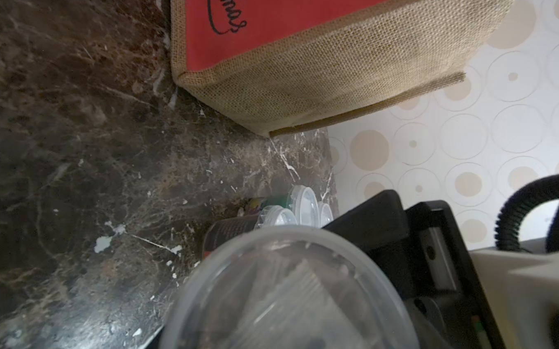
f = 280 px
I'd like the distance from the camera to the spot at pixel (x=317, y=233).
About 8.7 centimetres.

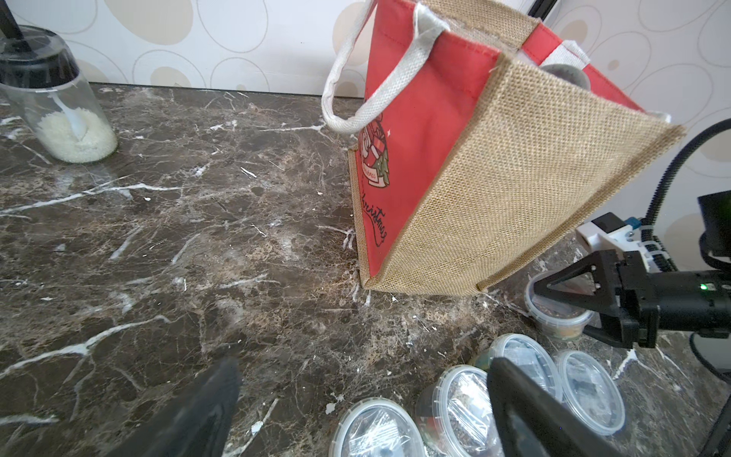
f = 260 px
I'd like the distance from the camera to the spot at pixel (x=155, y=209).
About 29.7 centimetres.

